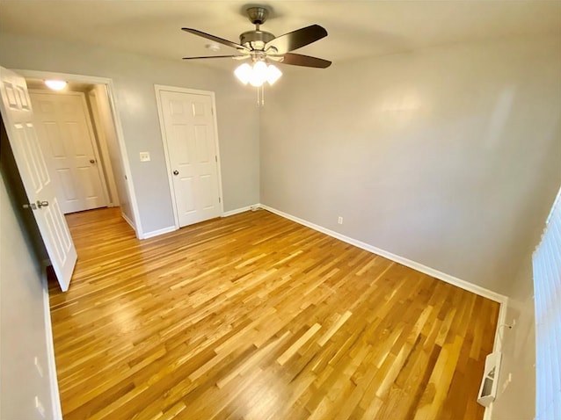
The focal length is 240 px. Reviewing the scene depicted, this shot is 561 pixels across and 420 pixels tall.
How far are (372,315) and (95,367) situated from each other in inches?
86.4

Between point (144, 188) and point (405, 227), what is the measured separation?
349cm

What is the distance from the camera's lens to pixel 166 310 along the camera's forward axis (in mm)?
2160

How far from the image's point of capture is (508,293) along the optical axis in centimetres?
231

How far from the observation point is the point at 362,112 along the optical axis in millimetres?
2928

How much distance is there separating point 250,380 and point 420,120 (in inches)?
112

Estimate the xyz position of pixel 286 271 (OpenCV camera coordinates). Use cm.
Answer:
(7, 72, 278)

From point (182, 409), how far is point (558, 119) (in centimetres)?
339

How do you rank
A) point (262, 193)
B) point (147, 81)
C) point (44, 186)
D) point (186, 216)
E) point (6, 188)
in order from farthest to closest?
point (262, 193)
point (186, 216)
point (147, 81)
point (44, 186)
point (6, 188)

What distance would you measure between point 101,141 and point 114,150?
134 centimetres

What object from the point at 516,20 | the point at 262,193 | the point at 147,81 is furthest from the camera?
the point at 262,193

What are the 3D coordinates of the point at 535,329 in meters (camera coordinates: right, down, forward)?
(1.20, 0.56, 1.11)

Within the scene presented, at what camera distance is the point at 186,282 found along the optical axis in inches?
99.9

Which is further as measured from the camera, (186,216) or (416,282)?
(186,216)

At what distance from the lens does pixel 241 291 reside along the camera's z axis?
243 centimetres

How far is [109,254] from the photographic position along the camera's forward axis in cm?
303

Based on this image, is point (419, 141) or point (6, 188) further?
point (419, 141)

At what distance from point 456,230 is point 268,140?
3.06 m

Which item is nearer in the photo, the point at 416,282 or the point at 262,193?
the point at 416,282

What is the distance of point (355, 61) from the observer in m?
2.84

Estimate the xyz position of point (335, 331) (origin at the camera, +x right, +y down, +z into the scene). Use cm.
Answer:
(46, 102, 199)

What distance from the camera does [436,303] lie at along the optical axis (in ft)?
7.67

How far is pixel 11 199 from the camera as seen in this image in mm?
2064
